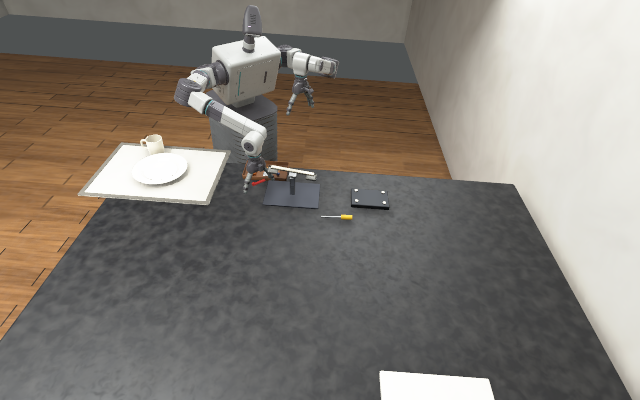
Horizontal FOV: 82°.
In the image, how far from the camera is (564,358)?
4.036ft

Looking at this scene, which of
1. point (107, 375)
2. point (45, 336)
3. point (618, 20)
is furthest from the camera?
point (618, 20)

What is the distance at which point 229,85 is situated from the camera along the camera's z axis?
2014 millimetres

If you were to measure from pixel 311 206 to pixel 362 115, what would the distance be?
97.50 inches

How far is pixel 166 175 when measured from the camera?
1.820 metres

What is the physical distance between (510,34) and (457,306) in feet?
6.113

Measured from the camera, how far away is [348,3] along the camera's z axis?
17.900ft

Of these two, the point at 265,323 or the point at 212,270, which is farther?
the point at 212,270

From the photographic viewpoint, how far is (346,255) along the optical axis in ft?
4.966

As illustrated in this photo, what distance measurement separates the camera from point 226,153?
6.533ft

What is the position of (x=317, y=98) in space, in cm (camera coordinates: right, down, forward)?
(-2.8, -115.0, 419.4)

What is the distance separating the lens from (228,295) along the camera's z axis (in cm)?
134.2

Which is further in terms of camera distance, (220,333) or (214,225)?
(214,225)

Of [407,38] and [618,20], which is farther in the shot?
[407,38]

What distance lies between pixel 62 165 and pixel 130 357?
253.8 cm

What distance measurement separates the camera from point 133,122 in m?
3.595

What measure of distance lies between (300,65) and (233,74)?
0.477 metres

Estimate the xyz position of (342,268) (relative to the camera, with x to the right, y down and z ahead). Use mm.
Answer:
(89, 271, 1462)

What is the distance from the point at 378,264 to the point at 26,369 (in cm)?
120.3

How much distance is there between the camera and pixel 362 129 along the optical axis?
3.731 meters

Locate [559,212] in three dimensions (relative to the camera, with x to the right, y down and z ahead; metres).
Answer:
(1.115, 0.058, 1.723)

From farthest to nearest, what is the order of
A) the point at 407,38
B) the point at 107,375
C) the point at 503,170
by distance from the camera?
the point at 407,38 → the point at 503,170 → the point at 107,375

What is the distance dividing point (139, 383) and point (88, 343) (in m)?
0.235
